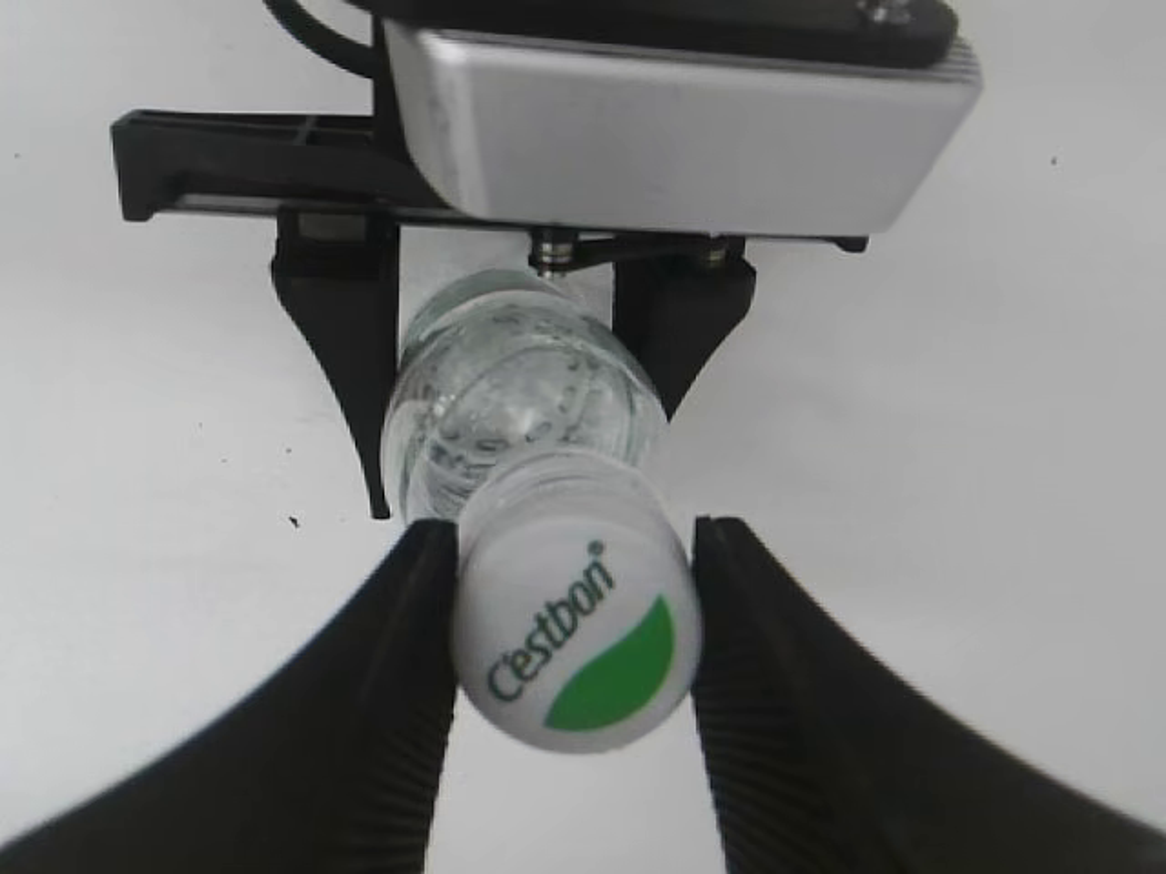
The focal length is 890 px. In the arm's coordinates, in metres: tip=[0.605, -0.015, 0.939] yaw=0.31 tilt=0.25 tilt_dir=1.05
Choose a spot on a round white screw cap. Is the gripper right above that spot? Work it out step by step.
Round white screw cap: at (572, 629)
Where the gripper would land: (579, 591)
Offset right in the picture ≈ -0.004 m
Offset up in the picture ≈ 0.003 m
Picture right, in the arm's axes = (cos(yaw), sin(yaw)) = (cos(0.31), sin(0.31)) = (0.952, 0.305)
Picture up, in the arm's axes = (-sin(yaw), cos(yaw)) = (-0.305, 0.952)
Move = offset right × picture right + offset up × picture up = -0.004 × (0.952, 0.305) + 0.003 × (-0.305, 0.952) = (-0.005, 0.002) m
Target = tip + move = (0.605, -0.015) + (-0.005, 0.002) = (0.600, -0.013) m
Length of the move = √((-0.005)² + 0.002²) = 0.005 m
Lined up (within 0.02 m)? 0.005 < 0.02, so yes
